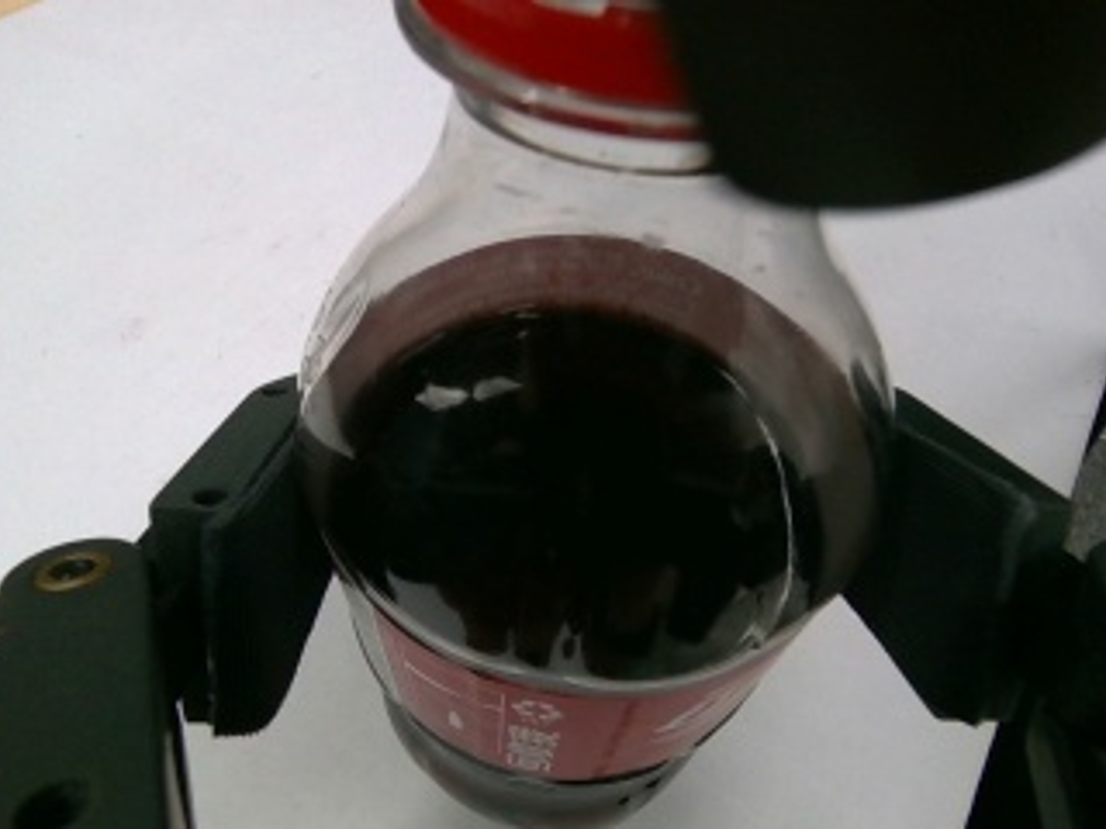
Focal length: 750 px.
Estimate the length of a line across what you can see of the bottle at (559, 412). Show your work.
True span ≈ 6.2 cm
Edge pixels: (302, 412), (886, 412)
Span in pixels = 886 − 302 = 584 px
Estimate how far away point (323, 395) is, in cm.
7.7
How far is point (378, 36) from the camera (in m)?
0.37
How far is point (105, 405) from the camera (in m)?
0.23
